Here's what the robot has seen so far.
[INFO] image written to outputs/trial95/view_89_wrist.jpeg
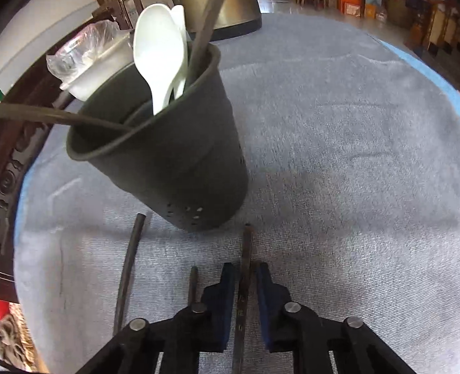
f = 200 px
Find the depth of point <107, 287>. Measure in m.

0.147

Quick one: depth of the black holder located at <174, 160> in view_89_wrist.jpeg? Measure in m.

0.087

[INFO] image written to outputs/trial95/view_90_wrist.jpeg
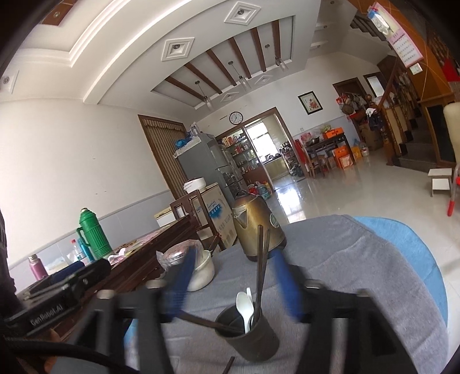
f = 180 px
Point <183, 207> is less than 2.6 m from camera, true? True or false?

True

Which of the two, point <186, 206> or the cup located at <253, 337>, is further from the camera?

point <186, 206>

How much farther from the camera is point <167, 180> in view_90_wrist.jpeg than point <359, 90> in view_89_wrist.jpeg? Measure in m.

2.462

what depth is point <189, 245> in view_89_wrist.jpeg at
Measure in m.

0.148

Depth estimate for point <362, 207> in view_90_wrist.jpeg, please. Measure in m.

1.587

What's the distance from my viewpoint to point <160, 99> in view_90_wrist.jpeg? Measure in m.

2.564

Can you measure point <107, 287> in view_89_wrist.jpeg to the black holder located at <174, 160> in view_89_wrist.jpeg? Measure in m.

0.149

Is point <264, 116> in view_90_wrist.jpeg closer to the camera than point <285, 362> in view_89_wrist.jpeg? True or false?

False

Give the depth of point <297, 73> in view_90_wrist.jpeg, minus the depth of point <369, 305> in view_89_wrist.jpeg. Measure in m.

3.416

